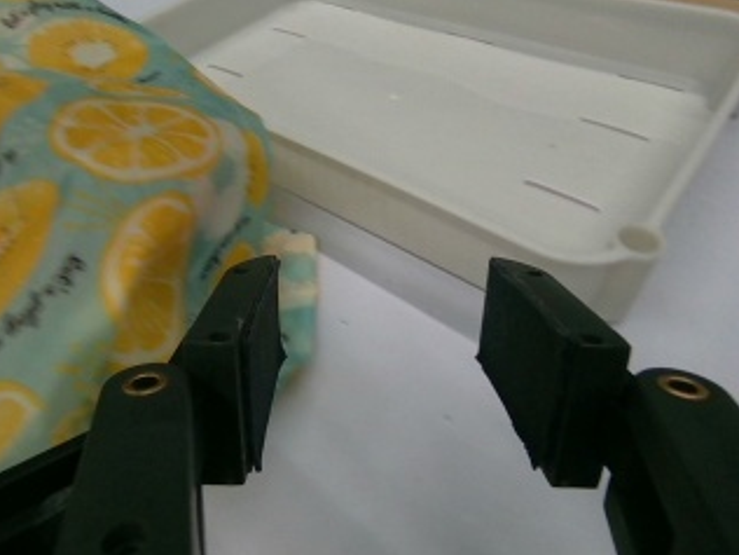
[INFO] Distance (the spot at pixel (518, 127), the spot at pixel (436, 90)) (centimetres): 5.8
[INFO] Distance (the spot at pixel (581, 326), the spot at pixel (391, 230)) (centimetres): 14.3
[INFO] Distance (the spot at pixel (503, 24), the spot at pixel (122, 64)) (centimetres): 24.5
[INFO] deeper of the spot at pixel (258, 312) and the spot at pixel (122, 64): spot at pixel (122, 64)
[INFO] measured depth of the spot at pixel (391, 230) (centimetres): 21.8
[INFO] farther from viewpoint the spot at pixel (581, 326) vs the spot at pixel (518, 127): spot at pixel (518, 127)
[INFO] the spot at pixel (503, 24) range from camera (centimetres): 33.4
